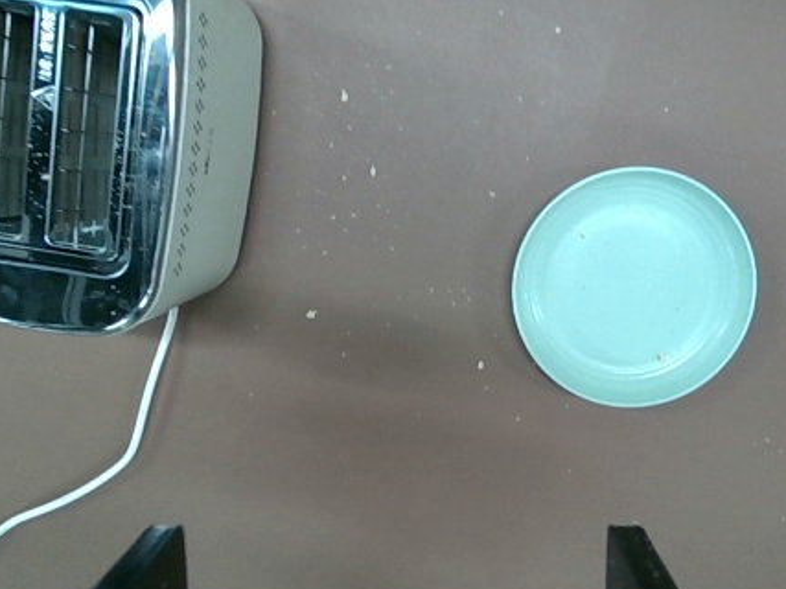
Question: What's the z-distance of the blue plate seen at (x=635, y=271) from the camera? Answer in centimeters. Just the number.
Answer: 59.5

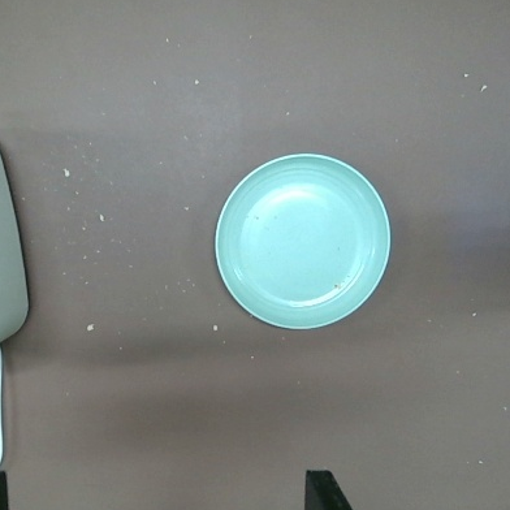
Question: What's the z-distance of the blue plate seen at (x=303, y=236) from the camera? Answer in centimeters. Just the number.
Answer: 58.8

